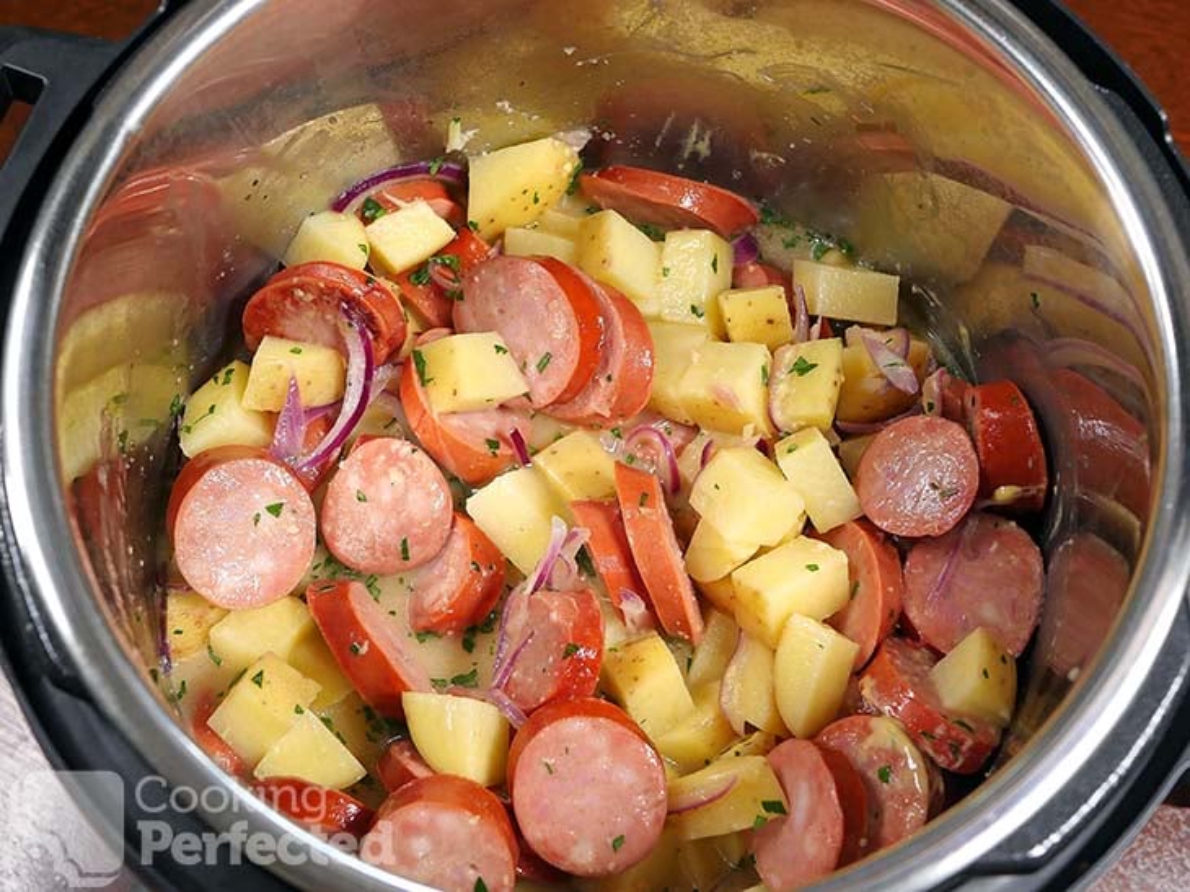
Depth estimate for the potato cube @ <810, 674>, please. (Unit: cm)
I'd estimate 46.2 cm.

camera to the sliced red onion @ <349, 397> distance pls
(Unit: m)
Roughly 0.489 m.

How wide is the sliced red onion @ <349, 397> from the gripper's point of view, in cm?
My estimate is 0.6 cm.

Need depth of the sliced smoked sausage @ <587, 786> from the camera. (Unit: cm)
Roughly 43.9 cm from the viewpoint.

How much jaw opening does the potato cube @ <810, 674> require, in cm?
Roughly 1.8 cm.

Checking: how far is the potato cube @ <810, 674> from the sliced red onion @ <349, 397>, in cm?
approx 12.9 cm

